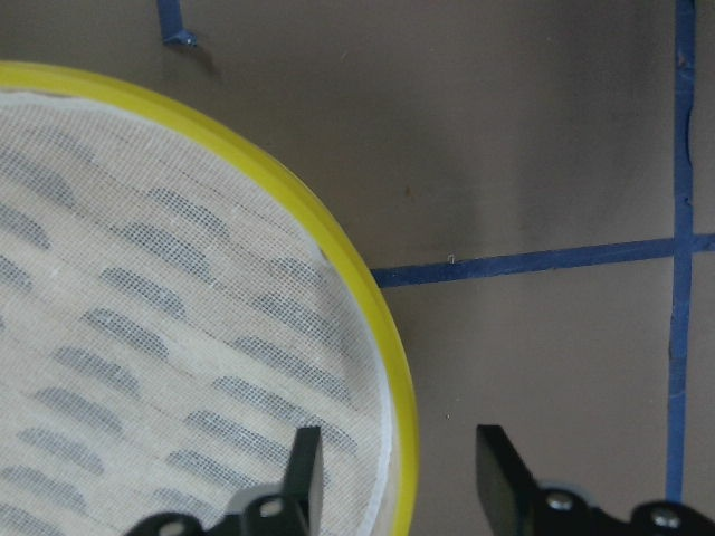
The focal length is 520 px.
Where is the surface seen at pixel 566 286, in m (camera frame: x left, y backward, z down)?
(-0.108, -0.271, 0.010)

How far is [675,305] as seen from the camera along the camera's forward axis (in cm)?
27.6

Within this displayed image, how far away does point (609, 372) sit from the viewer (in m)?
0.282

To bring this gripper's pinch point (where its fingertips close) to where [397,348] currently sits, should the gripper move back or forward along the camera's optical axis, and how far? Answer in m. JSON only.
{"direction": "forward", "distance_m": 0.037}

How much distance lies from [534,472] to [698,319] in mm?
122

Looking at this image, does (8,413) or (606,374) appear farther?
(606,374)

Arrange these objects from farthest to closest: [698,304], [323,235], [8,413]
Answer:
1. [698,304]
2. [8,413]
3. [323,235]

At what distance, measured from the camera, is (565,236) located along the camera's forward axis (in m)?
0.265

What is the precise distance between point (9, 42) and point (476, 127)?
218mm

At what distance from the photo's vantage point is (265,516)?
10.7 cm

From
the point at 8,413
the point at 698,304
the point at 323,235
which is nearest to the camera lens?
the point at 323,235

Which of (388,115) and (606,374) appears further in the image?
(606,374)

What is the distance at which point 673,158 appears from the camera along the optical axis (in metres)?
0.260

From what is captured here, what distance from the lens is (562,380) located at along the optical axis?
28.1cm

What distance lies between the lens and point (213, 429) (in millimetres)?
231

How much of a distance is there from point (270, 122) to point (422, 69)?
0.249ft

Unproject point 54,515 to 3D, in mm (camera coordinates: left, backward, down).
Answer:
(135, -227, 109)

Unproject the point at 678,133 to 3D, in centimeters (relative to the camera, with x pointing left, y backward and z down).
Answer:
(-15.9, -25.8, -6.7)

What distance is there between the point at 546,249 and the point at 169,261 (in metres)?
0.183

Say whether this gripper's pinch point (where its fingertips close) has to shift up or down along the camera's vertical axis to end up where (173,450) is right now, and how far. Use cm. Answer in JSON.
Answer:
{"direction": "down", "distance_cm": 2.4}

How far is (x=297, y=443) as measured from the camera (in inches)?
5.57

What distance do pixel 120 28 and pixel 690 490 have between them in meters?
0.390

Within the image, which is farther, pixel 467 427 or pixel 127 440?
pixel 467 427

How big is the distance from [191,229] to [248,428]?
9.2cm

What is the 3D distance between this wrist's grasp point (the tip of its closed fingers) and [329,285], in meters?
0.090

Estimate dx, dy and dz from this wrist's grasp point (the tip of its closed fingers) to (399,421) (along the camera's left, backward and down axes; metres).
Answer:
(-0.003, -0.029, -0.002)

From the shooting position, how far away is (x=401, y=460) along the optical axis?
18.9 centimetres
